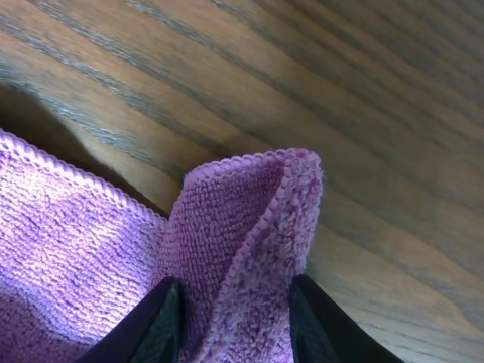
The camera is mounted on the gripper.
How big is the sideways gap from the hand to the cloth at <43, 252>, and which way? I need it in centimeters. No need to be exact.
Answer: 6 left
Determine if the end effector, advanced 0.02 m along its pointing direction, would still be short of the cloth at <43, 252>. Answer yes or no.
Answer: no
